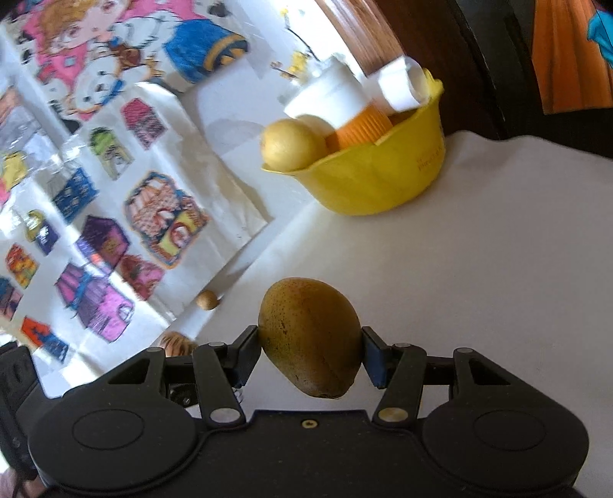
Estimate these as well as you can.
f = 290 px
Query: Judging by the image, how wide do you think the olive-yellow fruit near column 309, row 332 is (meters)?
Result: 0.045 meters
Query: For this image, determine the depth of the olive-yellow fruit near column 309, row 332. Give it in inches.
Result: 4.4 inches
